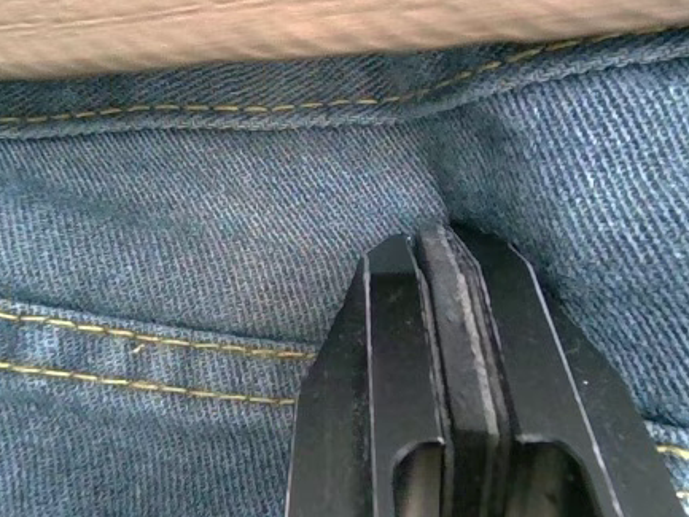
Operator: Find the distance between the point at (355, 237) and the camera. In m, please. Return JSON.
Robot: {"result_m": 0.095}
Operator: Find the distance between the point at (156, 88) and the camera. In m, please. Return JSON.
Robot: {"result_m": 0.092}
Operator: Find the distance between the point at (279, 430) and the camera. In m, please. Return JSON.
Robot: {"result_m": 0.094}
